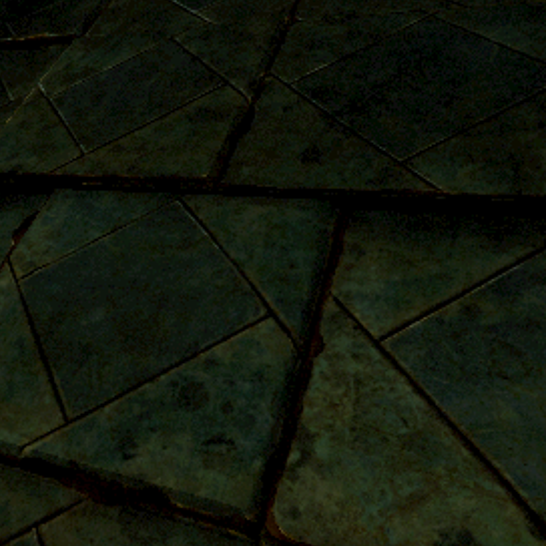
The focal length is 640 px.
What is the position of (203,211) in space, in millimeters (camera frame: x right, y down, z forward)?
(-175, -149, 1541)

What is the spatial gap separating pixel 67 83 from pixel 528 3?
4.43 feet

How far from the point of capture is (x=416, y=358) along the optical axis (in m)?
1.24

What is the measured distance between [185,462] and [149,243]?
56 cm

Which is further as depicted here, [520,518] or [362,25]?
[362,25]

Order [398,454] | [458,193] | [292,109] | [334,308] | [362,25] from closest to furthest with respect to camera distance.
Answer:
[398,454] < [334,308] < [458,193] < [292,109] < [362,25]

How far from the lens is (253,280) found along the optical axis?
1374mm

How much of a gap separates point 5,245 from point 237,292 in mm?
696

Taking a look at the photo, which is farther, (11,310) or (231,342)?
(11,310)

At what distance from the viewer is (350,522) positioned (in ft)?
3.46

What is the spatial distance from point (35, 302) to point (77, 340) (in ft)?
0.59

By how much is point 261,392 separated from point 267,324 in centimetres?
15

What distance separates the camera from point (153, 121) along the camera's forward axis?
1.77m

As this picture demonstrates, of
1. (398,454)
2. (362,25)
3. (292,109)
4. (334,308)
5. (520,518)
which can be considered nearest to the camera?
(520,518)

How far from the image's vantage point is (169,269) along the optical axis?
4.68ft

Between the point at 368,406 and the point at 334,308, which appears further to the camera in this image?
the point at 334,308

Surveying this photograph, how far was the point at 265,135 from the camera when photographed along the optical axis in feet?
5.49

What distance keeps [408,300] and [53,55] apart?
1.63 m

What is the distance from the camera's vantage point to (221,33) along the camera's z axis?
2.04m

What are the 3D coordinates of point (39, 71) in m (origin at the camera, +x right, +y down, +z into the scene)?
(-0.84, -0.73, 2.16)

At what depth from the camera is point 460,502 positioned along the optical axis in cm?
106

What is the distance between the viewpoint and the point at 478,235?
141 centimetres

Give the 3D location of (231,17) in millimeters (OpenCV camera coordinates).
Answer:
(-149, -870, 2158)
